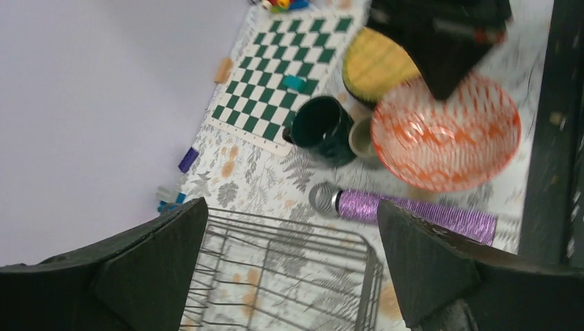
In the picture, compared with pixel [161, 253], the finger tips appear higher.
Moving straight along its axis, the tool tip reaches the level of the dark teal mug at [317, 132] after 28.7 cm.
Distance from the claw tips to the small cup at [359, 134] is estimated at 30.9 cm.
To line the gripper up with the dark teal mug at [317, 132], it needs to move 4.2 cm right.
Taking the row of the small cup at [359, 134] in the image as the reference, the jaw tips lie below it.
